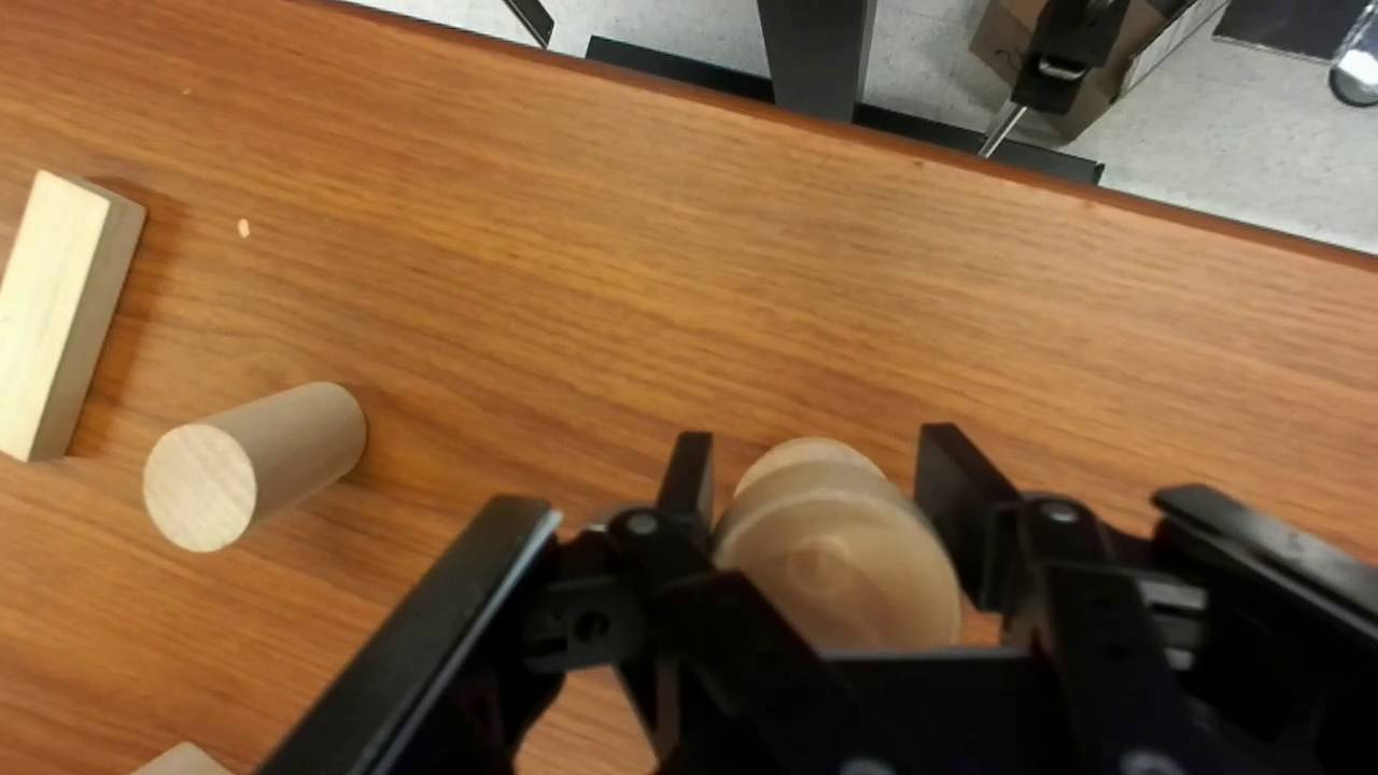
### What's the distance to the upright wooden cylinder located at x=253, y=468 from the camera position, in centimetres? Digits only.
19.5

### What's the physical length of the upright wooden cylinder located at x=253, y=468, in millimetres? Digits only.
67

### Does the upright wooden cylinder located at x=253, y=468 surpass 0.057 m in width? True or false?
False

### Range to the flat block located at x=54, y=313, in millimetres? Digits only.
257

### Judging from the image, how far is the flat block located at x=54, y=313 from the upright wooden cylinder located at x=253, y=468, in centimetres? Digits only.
12.5

